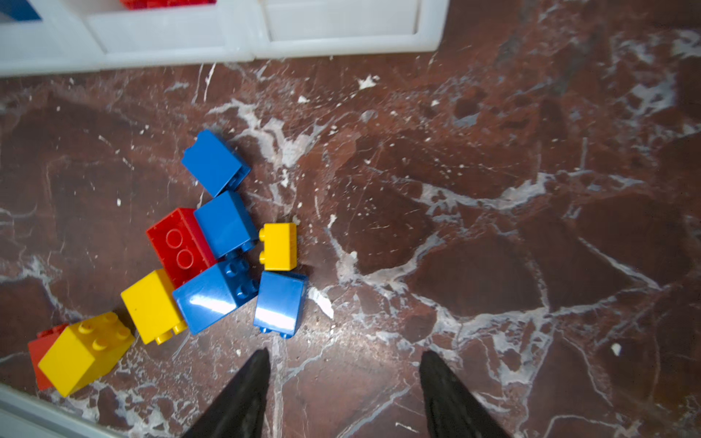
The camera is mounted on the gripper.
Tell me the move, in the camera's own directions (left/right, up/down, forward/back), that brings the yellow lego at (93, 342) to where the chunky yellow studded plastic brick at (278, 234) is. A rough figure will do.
right by 5 in, then up by 3 in, then back by 0 in
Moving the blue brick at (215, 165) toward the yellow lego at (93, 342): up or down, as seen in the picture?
down
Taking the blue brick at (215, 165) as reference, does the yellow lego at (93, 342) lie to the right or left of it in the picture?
left
